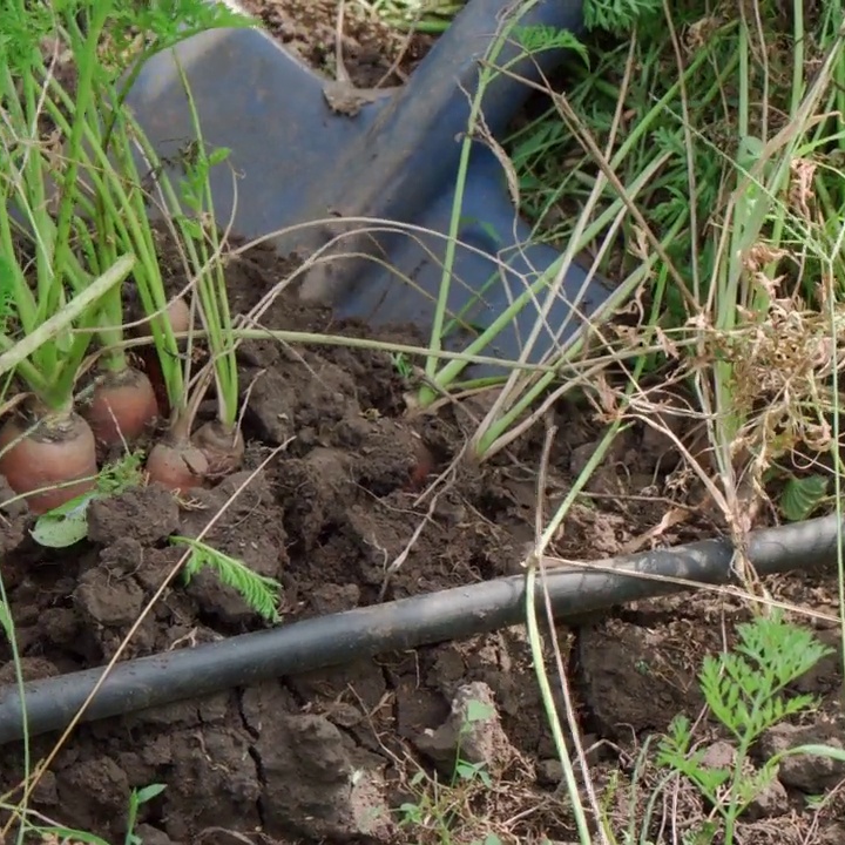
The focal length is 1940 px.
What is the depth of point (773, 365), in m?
0.73
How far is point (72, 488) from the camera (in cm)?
76.0
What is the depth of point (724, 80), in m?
0.85
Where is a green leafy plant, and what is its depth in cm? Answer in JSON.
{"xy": [745, 710], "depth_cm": 70.9}
